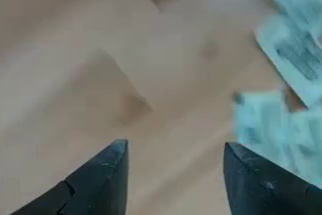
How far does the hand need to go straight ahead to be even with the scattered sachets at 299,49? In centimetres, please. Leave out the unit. 10.8
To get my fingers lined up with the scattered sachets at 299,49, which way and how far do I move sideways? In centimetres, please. 8.4 to the right
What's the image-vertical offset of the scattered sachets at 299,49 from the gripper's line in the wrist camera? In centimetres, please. 1.7 up
